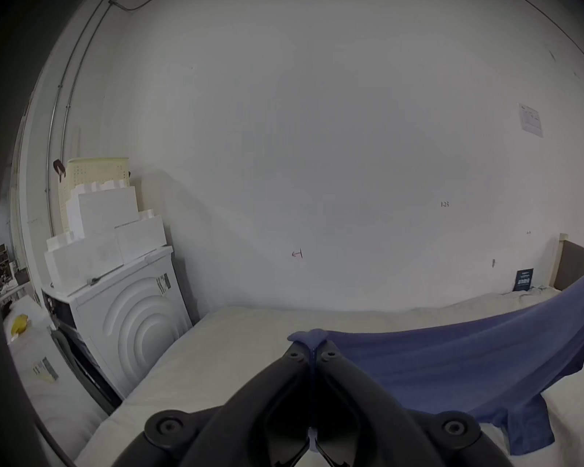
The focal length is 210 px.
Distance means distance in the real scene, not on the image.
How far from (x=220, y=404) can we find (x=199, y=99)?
1.221 metres

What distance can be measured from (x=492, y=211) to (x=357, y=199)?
67.3 cm

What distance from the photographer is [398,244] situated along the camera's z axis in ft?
2.594

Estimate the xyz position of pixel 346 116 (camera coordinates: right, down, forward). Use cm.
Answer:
(20.4, -47.0, 72.9)

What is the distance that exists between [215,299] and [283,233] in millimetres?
547

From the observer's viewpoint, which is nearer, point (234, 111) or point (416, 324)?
point (416, 324)

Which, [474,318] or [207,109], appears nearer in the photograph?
[474,318]

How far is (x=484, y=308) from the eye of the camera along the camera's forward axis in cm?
61.6

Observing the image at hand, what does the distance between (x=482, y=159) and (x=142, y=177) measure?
1735 mm

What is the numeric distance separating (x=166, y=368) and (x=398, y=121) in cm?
126.5

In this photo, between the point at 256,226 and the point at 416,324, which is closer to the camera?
the point at 416,324

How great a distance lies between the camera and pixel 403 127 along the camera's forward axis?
0.687 meters

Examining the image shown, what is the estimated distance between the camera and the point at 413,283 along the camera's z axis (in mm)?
804

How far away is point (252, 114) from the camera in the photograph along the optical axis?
2.625 feet

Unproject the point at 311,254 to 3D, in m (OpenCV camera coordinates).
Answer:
(0.082, 0.090, 0.878)

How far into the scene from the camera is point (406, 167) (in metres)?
0.720

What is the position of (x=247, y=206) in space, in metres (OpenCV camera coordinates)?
(-0.195, -0.119, 0.894)

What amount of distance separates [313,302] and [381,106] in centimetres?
90.9

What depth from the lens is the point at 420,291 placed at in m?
0.803

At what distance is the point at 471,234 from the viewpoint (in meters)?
0.703

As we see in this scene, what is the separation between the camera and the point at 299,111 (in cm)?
76.1
